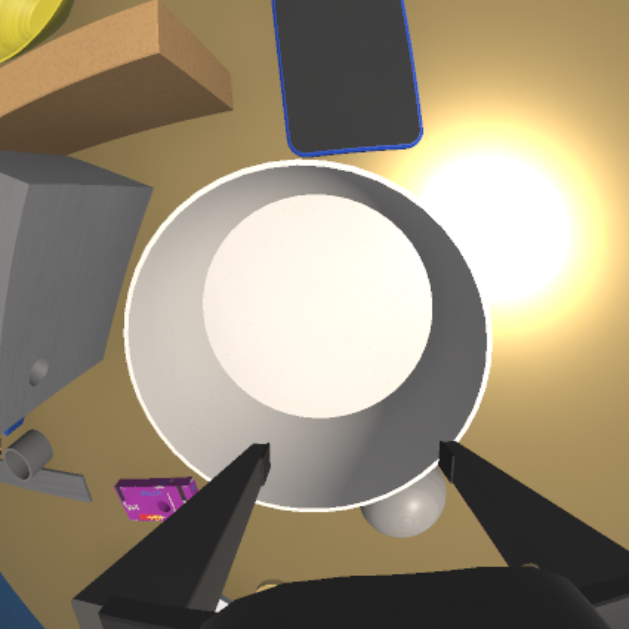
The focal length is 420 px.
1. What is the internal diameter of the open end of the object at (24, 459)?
Around 2.7 cm.
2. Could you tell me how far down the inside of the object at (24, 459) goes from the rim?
Around 3.0 cm.
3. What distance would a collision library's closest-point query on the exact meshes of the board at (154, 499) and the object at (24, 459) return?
Around 6.9 cm.
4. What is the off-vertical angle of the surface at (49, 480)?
Around 89 degrees.
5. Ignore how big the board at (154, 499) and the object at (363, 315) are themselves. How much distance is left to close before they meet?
Around 8.2 cm.
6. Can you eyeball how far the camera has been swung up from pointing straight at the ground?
Around 15 degrees.
